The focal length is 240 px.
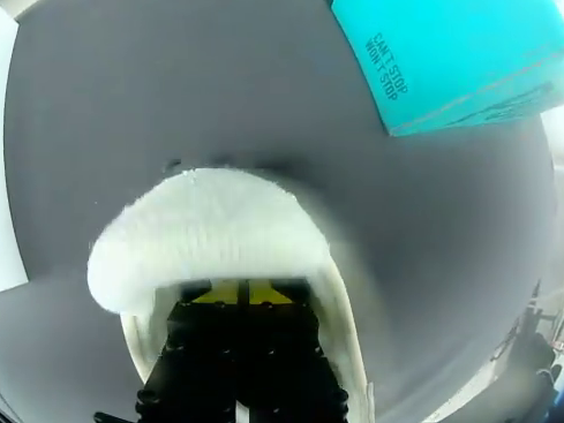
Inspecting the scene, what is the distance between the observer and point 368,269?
0.541ft

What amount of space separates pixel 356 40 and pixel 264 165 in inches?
4.90

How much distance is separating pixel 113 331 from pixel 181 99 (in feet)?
0.56

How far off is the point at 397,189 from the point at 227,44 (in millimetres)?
162

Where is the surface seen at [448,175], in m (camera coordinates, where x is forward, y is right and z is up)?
(0.182, 0.153, 0.028)

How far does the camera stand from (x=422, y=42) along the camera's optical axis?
96 millimetres

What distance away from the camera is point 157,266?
8.1cm

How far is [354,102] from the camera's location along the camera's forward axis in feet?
0.52

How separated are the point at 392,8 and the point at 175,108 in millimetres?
156

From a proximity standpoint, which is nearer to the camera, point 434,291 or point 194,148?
point 194,148

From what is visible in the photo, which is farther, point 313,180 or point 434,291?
point 434,291

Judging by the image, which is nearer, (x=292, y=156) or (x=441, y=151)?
(x=292, y=156)

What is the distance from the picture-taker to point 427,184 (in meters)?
0.18

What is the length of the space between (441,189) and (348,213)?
99 millimetres

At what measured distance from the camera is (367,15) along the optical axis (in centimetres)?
12.3

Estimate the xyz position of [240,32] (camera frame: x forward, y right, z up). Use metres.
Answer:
(0.140, -0.026, 0.129)

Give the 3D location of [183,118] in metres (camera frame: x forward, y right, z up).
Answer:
(0.135, -0.060, 0.058)

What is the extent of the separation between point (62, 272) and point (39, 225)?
40mm

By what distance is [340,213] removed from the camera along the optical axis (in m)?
0.16

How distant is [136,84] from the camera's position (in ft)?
0.41

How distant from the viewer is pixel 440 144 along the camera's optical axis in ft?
0.59
